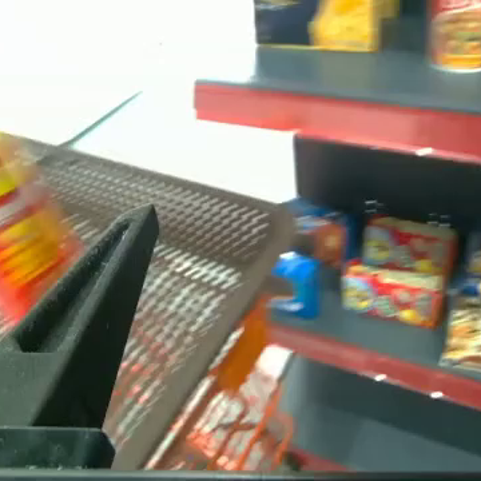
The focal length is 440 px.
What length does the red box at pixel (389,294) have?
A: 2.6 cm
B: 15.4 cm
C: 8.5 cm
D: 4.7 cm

B

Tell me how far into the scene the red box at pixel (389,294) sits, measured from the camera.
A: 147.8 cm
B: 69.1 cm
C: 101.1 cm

B

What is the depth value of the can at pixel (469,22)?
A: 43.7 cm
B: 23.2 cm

A

